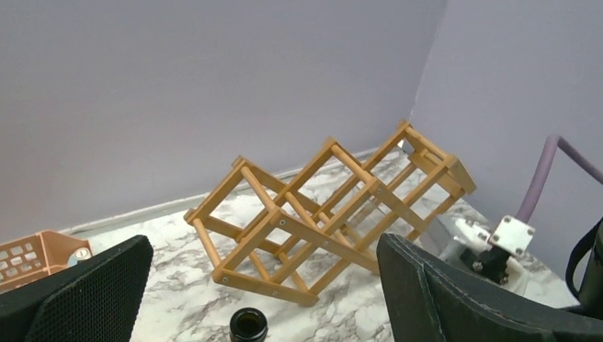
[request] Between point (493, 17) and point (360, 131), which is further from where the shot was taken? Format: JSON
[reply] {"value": "point (360, 131)"}
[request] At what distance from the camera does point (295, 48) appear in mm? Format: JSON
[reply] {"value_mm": 771}
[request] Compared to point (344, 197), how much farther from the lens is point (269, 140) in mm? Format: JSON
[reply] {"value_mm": 157}
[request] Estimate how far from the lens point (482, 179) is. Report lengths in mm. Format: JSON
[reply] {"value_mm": 930}
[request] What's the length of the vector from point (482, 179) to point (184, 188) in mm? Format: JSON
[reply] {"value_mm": 668}
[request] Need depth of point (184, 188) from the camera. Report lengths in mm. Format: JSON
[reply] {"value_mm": 822}
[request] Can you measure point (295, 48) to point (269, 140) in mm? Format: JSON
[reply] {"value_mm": 202}
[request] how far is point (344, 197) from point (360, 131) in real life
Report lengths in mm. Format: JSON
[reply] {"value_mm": 337}
